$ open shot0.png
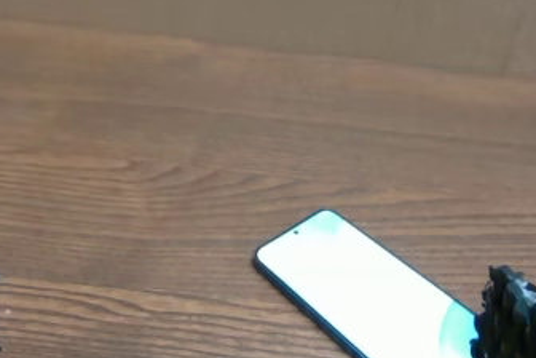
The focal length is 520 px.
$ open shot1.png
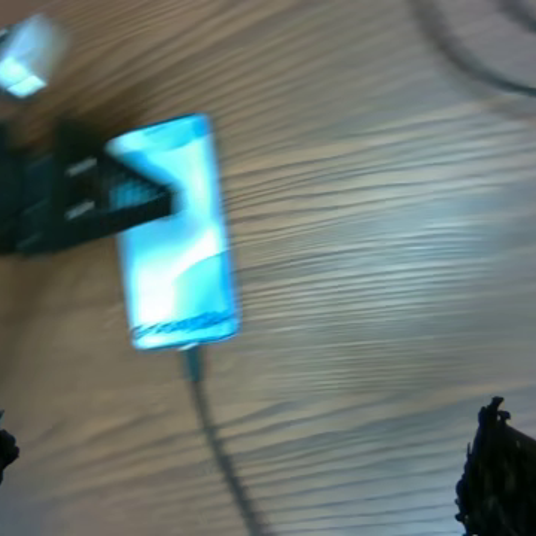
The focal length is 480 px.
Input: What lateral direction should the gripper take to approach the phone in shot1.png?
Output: left
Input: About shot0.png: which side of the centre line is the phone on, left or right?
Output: right
